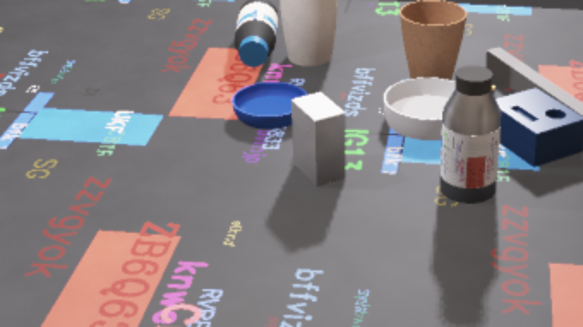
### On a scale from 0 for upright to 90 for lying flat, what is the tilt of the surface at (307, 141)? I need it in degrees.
0°

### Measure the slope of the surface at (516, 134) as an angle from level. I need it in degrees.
89°

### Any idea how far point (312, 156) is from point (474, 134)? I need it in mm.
142 mm

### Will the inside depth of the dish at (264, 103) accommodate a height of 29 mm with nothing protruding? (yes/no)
no

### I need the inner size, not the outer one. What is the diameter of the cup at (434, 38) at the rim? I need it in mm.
64 mm

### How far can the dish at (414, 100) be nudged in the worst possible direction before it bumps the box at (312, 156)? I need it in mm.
79 mm

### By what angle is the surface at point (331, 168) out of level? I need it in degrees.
90°

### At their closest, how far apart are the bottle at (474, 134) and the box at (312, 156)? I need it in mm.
82 mm

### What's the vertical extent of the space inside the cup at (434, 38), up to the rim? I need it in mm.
75 mm

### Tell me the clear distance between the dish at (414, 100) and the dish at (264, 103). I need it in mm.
73 mm

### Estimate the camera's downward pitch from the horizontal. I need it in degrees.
31°

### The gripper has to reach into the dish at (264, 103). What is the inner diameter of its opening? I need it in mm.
70 mm

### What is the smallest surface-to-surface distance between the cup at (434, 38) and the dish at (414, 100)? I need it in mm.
12 mm

